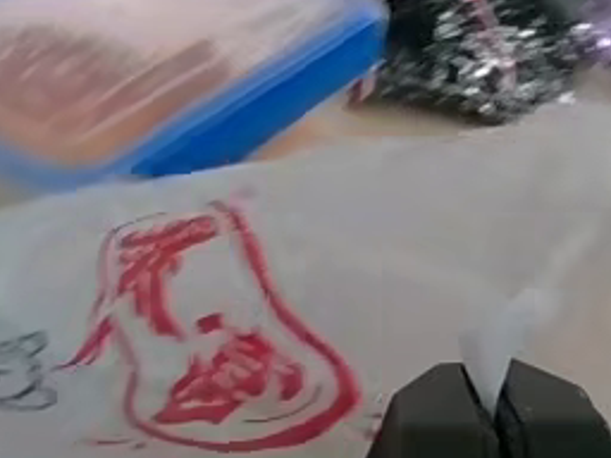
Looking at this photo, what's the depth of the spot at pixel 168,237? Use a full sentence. Measured from the camera, the spot at pixel 168,237 is 163 millimetres away.
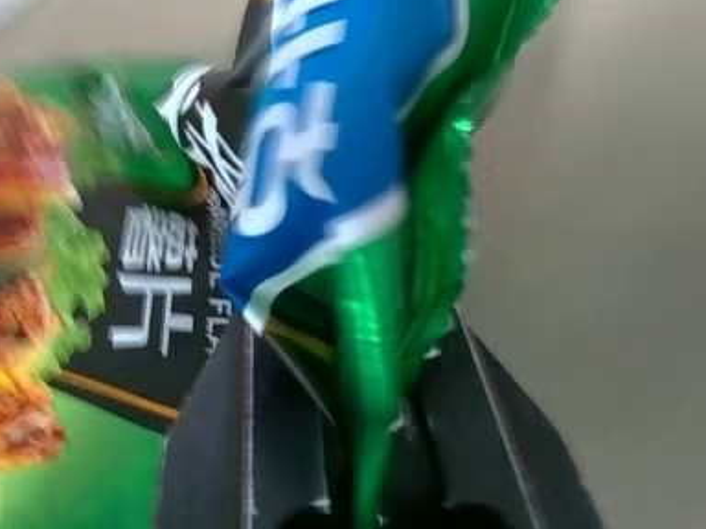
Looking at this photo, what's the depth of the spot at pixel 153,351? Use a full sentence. Measured from the camera, the spot at pixel 153,351 is 104 millimetres away.
